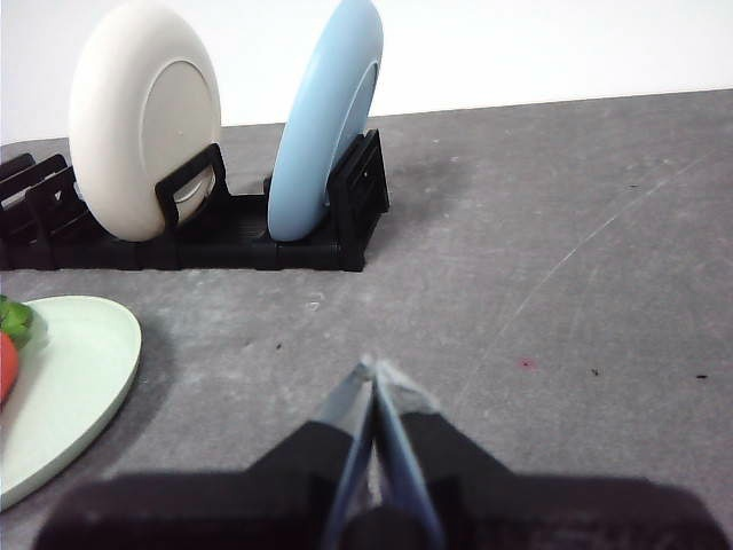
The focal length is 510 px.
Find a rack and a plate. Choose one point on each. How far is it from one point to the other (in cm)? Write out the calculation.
Rack: pixel (49, 229), depth ≈ 49.9 cm
Plate: pixel (146, 109), depth ≈ 39.4 cm
Gap in the image plane ≈ 16.1 cm
Depth gap = 49.9 - 39.4 = 10.5 cm
Distance = sqrt(gap in the image plane^2 + depth gap^2) = sqrt(16.1^2 + 10.5^2) = 19.2 cm
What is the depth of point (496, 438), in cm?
26.9
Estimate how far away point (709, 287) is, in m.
0.342
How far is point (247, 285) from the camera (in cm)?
42.8
